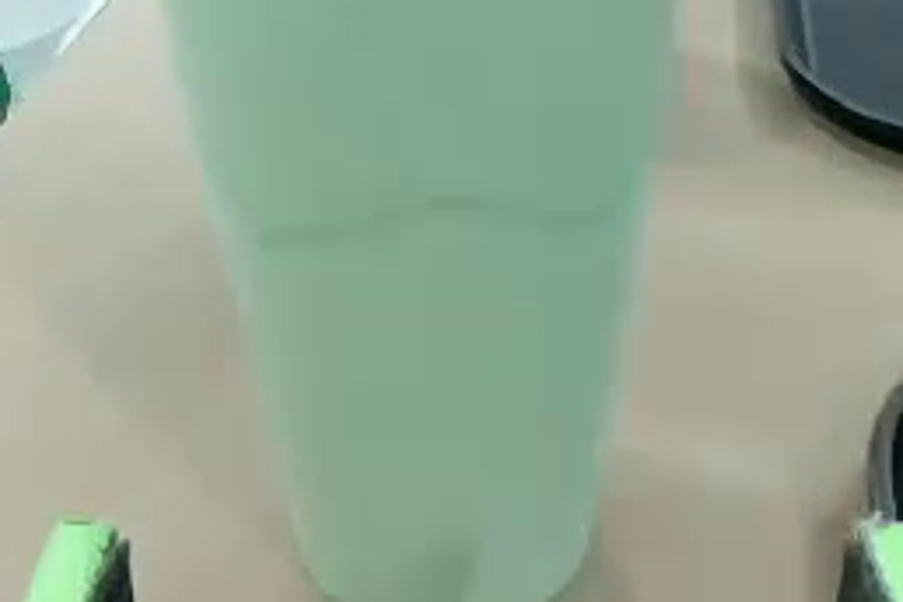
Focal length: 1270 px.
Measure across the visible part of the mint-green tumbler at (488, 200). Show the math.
Actual size ~ 7.2 cm
Endpoints: (204, 171), (642, 216)
Size in pixels = sqrt((642 - 204)**2 + (216 - 171)**2) = 440 px
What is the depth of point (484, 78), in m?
0.172
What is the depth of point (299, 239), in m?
0.195
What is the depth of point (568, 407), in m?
0.225
